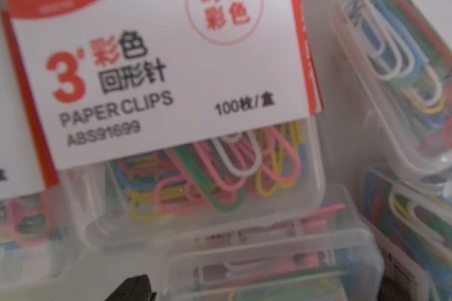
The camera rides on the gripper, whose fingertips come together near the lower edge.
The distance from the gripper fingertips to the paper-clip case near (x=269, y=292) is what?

1.1 in

